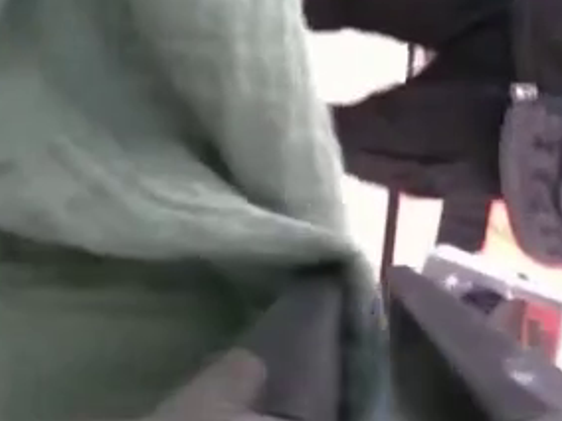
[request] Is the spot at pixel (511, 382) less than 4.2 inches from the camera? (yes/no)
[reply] Yes.
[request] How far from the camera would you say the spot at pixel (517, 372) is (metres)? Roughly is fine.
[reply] 0.07 metres.
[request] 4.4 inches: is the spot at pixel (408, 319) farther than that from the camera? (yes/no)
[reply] No.
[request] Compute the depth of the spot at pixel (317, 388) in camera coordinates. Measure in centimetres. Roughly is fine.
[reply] 7 centimetres.
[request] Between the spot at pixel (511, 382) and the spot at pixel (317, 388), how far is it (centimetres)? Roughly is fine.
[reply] 2 centimetres.
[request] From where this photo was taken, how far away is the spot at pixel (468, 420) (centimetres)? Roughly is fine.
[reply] 7 centimetres.
